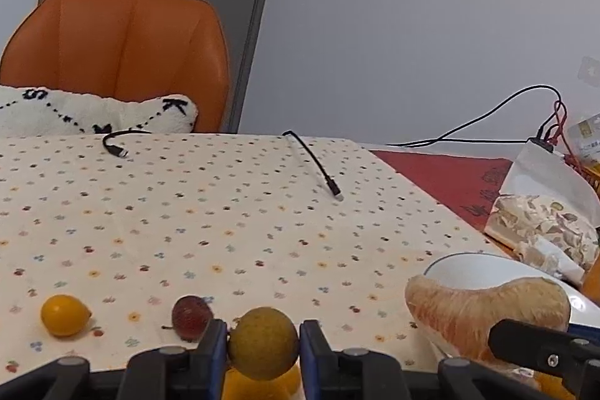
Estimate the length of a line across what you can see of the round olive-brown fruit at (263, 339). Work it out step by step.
Actual size: about 2.4 cm
Edge pixels: (263, 307), (263, 380)
Size in pixels = 380 - 307 = 73 px
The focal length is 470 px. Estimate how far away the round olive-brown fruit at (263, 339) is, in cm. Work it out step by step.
Depth = focal length * actual size / size in pixels = 470 * 2.4 / 73 = 15.5 cm
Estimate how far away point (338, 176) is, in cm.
55.1
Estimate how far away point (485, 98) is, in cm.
96.7
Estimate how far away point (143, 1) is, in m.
0.878
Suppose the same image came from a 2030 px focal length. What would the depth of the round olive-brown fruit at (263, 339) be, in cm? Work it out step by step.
Depth = focal length * actual size / size in pixels = 2030 * 2.4 / 73 = 66.7 cm
